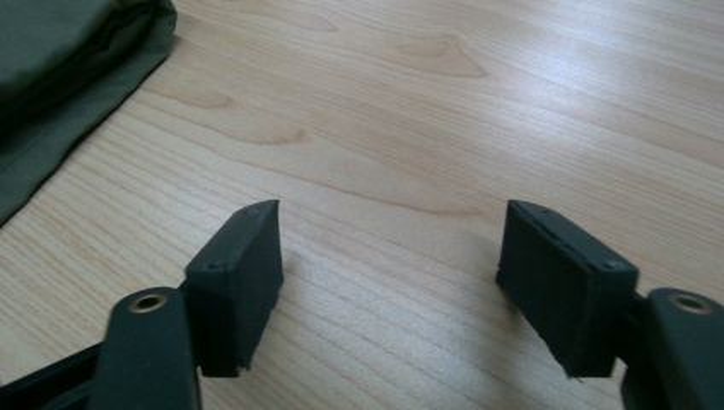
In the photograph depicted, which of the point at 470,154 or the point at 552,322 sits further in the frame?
the point at 470,154

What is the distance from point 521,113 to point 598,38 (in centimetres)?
6.0

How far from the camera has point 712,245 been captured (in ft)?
0.360

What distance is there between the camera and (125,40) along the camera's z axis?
14.4 centimetres

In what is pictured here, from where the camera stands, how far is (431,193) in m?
0.120

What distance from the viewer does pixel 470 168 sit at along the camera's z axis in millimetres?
125

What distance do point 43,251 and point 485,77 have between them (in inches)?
6.39

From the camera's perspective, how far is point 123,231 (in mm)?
114

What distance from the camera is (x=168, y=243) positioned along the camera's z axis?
112 mm

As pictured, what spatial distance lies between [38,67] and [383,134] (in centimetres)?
11.7

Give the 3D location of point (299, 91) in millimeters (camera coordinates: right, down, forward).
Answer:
(-24, -44, 144)

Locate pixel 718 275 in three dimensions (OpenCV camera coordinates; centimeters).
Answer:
(10.1, 2.0, 10.5)

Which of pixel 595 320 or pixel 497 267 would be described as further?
pixel 497 267

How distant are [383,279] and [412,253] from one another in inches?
0.46

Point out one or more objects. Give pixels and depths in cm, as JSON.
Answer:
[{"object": "garment", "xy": [58, 77], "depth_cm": 12.9}]

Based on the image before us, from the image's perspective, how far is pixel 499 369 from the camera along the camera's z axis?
93 millimetres

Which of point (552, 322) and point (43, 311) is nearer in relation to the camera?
point (552, 322)

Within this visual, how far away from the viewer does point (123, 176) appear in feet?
0.408
